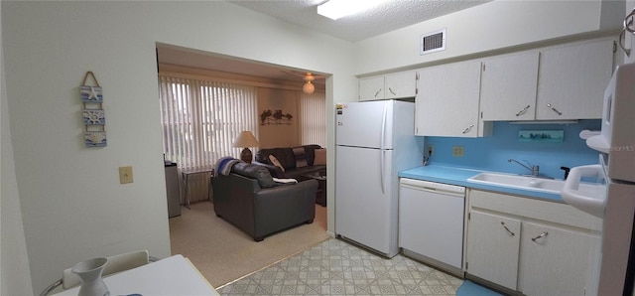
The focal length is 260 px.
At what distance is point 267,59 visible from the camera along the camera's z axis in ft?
8.00

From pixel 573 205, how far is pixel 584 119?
1927 mm

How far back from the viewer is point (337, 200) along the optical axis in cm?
316

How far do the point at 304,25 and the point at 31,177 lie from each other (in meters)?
2.37

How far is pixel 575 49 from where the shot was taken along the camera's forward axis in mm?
1927

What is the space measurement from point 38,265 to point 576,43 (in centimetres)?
384

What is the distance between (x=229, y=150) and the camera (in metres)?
5.07

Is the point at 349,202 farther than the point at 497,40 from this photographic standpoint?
Yes

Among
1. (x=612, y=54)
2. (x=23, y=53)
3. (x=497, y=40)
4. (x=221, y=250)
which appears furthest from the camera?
(x=221, y=250)

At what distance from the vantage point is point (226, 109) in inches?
195

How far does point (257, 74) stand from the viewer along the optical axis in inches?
201

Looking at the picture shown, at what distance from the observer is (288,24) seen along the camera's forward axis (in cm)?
258

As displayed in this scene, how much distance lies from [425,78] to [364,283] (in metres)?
2.06

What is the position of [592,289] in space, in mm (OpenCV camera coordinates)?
(869, 446, 829)

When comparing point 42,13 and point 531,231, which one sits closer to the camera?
point 42,13

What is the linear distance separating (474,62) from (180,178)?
175 inches

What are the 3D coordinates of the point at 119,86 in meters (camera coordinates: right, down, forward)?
(-1.28, -0.39, 1.70)

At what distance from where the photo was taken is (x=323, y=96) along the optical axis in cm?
665

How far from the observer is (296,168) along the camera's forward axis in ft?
17.8

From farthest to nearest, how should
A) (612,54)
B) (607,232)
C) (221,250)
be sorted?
(221,250) > (612,54) > (607,232)

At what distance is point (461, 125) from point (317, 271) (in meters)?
1.95

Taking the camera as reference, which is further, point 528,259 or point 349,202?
point 349,202

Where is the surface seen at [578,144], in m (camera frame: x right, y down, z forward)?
(2.16, -0.03, 2.17)
